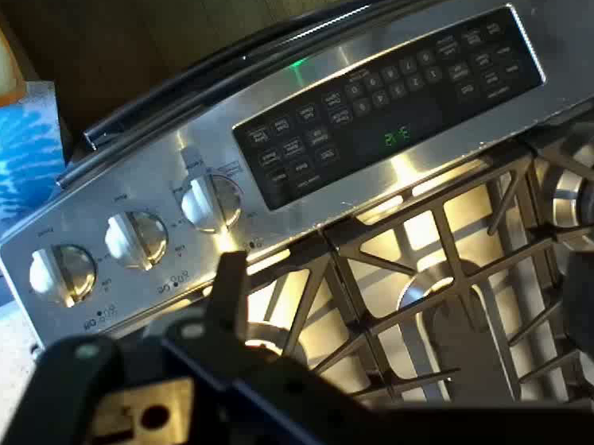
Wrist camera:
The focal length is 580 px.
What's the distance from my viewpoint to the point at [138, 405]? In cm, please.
11 centimetres
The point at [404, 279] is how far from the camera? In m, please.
0.61 metres
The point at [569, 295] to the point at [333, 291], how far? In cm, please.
43 centimetres
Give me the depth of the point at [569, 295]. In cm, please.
16 centimetres
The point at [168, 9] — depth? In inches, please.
48 inches
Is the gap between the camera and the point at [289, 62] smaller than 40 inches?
yes
